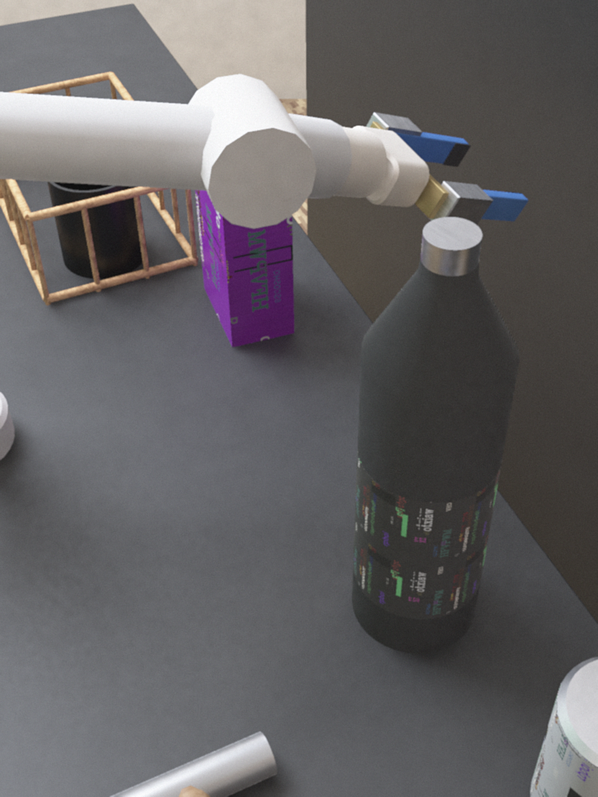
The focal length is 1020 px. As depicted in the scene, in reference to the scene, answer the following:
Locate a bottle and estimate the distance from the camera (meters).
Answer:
(430, 446), 0.561 meters

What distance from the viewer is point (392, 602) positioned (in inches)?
26.22

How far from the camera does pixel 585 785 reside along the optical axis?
1.774ft

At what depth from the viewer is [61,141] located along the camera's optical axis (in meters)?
0.62

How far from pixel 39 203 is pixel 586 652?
75.2 cm

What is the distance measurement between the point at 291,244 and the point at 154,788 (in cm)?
46.7

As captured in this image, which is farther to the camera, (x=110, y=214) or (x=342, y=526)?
(x=110, y=214)

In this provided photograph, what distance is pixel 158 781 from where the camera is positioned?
1.988 feet

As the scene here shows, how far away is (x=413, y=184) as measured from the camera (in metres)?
0.73

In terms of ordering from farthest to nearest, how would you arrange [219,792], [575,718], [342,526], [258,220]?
[342,526]
[258,220]
[219,792]
[575,718]

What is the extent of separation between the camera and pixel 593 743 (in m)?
0.53

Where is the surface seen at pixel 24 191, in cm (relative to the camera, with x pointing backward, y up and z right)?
(-114.3, 23.2, -30.7)

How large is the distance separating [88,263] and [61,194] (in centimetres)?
7.6

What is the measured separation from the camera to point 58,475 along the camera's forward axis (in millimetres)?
823

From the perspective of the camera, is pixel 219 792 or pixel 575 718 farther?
pixel 219 792

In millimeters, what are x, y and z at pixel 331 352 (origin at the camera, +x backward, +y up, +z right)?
(-932, 42, 29)

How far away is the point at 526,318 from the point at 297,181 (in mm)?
685

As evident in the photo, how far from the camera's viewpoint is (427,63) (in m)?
1.32
